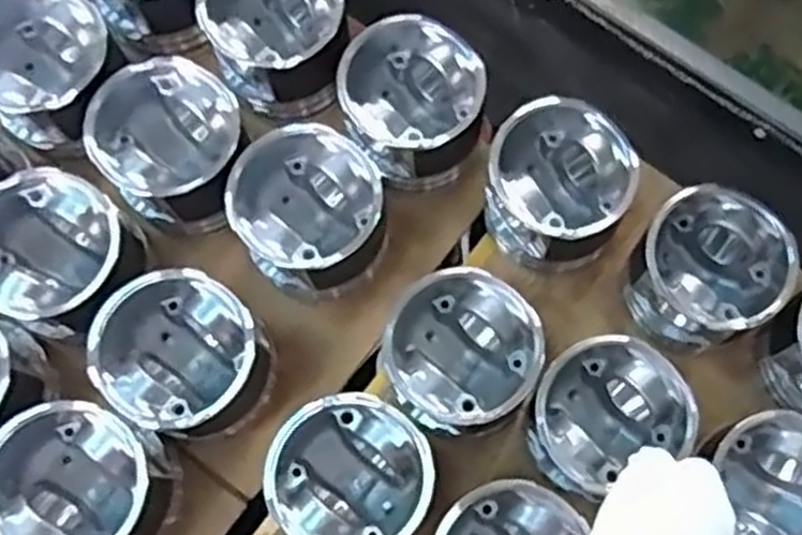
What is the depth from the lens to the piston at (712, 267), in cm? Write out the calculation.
Edges: (628, 267), (799, 267)
True span across the view ≈ 13.7 cm
Span in the image = 799 − 628 = 171 px
Focal length ≈ 820 px
Depth = focal length × true span / span in the image = 820 × 13.7 / 171 = 65.7 cm
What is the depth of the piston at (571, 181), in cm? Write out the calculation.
Edges: (559, 97), (559, 268)
True span across the view ≈ 14.1 cm
Span in the image = 268 − 97 = 171 px
Depth = focal length × true span / span in the image = 820 × 14.1 / 171 = 67.6 cm
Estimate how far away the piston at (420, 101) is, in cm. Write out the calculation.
Edges: (412, 13), (412, 189)
True span across the view ≈ 14.5 cm
Span in the image = 189 − 13 = 176 px
Depth = focal length × true span / span in the image = 820 × 14.5 / 176 = 67.6 cm
